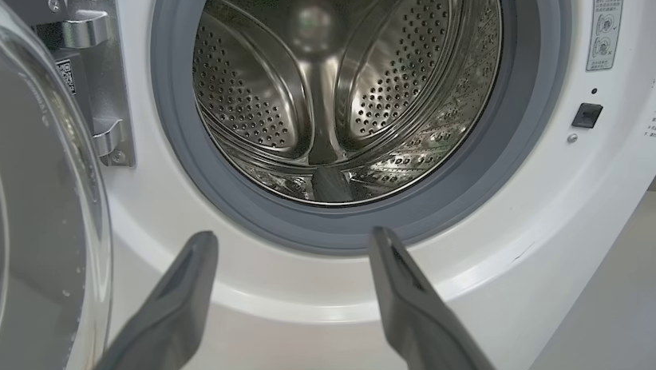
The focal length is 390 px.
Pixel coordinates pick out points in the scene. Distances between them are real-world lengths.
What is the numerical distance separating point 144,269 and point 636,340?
86.8 cm

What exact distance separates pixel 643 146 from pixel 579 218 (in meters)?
0.08

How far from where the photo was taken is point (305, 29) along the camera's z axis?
22.85 inches

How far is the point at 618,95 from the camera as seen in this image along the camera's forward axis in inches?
13.41

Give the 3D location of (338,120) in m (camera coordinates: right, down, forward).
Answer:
(0.017, -0.114, 0.689)

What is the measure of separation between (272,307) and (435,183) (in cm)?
20.7

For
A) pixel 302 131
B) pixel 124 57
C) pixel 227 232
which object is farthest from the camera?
pixel 302 131

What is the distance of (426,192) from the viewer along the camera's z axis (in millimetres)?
409

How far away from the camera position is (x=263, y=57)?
0.60m

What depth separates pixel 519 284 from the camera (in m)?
0.42

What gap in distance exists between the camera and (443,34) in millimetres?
621

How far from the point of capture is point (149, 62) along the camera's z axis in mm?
258

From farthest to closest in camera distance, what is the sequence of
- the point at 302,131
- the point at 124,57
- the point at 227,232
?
the point at 302,131 → the point at 227,232 → the point at 124,57

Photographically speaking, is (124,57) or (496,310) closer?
(124,57)

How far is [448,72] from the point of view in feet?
2.12

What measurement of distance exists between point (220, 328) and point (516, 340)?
347mm

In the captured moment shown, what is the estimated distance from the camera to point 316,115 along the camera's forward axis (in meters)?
0.68

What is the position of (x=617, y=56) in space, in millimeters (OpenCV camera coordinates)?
(236, -105, 323)

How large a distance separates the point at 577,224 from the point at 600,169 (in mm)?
59

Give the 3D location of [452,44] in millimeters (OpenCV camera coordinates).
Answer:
(197, -225, 628)

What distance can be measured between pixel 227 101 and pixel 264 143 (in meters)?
0.10

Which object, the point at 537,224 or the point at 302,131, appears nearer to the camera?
the point at 537,224

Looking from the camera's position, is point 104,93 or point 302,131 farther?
point 302,131
